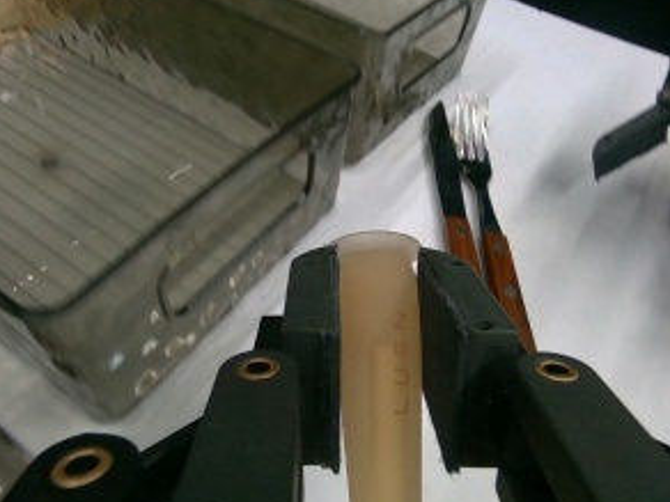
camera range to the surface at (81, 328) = 0.129 m
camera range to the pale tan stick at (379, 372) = 0.085 m
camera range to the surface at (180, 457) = 0.064 m
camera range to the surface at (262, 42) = 0.228 m
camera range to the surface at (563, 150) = 0.317 m
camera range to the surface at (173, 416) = 0.181 m
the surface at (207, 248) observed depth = 0.230 m
